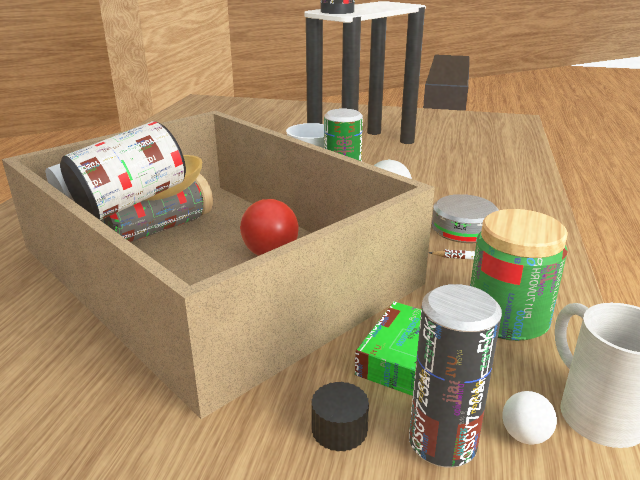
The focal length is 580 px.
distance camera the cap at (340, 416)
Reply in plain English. 44.0 centimeters or so.
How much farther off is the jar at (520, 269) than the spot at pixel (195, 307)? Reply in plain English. 9.3 centimeters farther.
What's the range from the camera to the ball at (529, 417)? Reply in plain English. Close to 43.4 centimeters.
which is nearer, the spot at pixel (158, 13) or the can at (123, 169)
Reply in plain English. The can at (123, 169) is nearer the lens.
